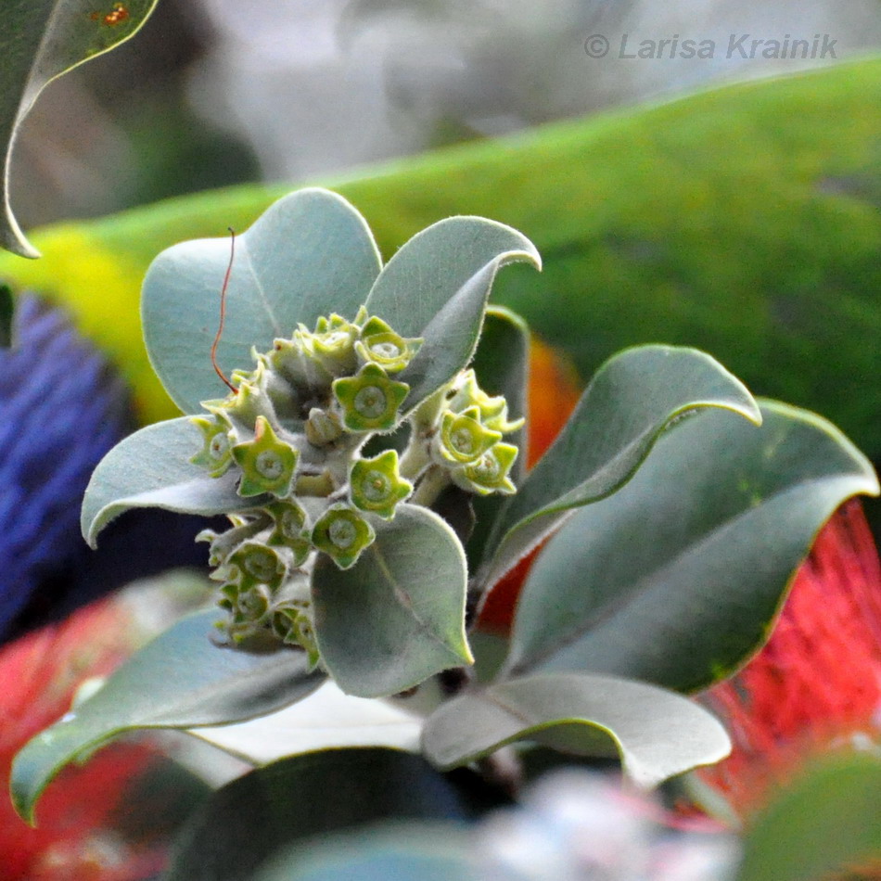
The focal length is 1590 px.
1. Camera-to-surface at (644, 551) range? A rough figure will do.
23 centimeters
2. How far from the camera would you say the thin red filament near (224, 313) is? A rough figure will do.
21 centimeters
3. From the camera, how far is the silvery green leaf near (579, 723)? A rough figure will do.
20 centimeters
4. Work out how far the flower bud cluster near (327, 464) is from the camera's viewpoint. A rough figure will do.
19 centimeters
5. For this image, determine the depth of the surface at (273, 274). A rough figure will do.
21 centimeters
